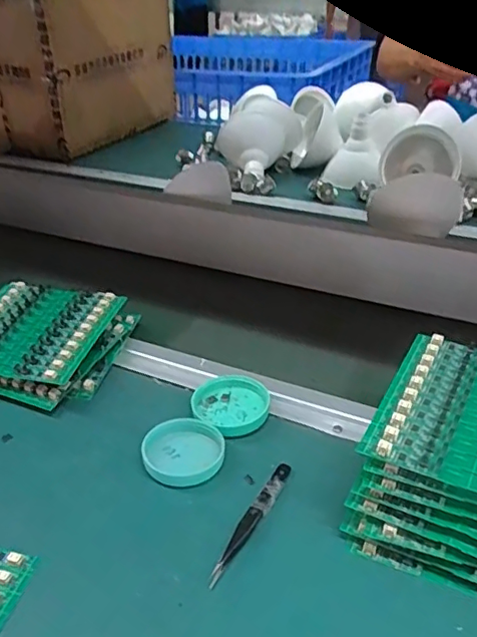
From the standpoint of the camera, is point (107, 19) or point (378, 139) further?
point (107, 19)

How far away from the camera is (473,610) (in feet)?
1.08

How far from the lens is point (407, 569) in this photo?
1.161 feet

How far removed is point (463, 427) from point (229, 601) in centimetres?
18.7

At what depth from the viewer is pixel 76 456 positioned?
17.89 inches

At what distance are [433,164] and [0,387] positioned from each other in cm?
73.2

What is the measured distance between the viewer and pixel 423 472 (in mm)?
336

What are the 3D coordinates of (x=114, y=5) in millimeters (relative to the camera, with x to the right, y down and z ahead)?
(-248, -616, 1197)

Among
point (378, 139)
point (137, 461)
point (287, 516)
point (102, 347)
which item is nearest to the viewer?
point (287, 516)

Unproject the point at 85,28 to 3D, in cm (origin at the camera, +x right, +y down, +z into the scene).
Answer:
(-29.6, -55.2, 115.2)

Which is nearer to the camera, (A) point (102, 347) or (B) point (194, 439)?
(B) point (194, 439)

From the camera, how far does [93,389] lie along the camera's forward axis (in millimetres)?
522

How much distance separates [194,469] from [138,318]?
0.764ft

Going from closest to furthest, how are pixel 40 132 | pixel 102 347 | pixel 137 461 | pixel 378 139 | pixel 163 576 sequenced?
pixel 163 576
pixel 137 461
pixel 102 347
pixel 378 139
pixel 40 132

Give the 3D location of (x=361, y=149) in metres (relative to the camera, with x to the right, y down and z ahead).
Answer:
(0.213, -0.288, 1.027)

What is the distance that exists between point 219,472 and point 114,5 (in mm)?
1092

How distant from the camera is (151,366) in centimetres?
55.9

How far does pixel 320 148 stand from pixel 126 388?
70.4 cm

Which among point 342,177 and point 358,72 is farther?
point 358,72

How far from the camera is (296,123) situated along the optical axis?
3.575 ft

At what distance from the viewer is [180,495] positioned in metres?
0.41

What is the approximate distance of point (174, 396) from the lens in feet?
1.66

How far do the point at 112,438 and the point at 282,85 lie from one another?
1.08 meters
